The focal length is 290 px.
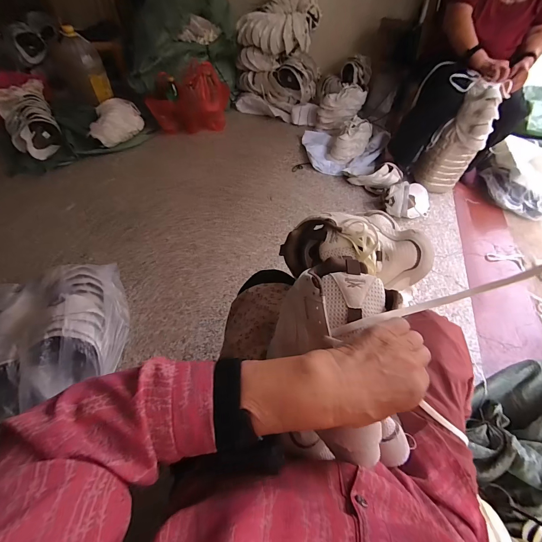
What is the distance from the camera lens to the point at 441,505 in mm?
354

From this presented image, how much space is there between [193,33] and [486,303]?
72.59 inches

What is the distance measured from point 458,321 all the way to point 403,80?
1.253m

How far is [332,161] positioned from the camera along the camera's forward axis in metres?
1.480

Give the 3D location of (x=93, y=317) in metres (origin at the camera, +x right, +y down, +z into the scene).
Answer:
(-0.456, 0.119, 0.756)

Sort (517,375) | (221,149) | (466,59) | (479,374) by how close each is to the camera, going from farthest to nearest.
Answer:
(221,149) > (466,59) > (479,374) > (517,375)

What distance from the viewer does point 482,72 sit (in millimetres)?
1117

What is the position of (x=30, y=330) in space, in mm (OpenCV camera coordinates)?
(-586, 146, 718)

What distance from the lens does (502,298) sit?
105.6cm

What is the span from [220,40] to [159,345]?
165.8 centimetres

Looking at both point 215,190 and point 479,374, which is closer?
point 479,374

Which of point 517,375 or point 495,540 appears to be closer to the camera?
point 495,540

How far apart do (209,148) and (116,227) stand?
67.8 cm

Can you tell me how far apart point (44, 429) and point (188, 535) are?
127mm

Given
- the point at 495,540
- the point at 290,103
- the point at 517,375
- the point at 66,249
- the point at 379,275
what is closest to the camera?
the point at 379,275

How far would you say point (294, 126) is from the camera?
1702mm

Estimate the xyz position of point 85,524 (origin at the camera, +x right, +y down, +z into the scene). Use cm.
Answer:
(-10.3, 14.1, 16.4)

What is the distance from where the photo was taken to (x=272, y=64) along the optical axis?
5.425ft

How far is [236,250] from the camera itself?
1130mm

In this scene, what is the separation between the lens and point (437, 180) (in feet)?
4.425

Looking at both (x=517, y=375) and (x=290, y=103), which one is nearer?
(x=517, y=375)

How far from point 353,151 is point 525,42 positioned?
74.3 cm

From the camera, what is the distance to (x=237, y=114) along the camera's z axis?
1.726 metres
